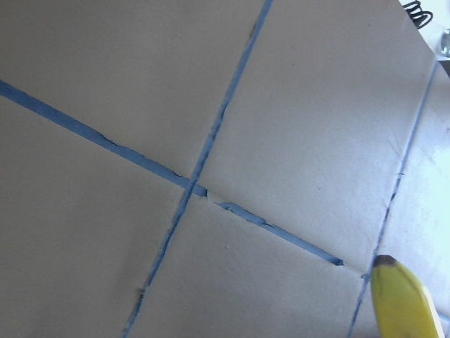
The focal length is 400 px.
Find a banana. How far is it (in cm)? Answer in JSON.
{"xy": [406, 312], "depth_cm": 23.7}
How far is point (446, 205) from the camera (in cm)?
78.4
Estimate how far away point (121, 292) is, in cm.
36.5
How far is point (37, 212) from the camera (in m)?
0.315
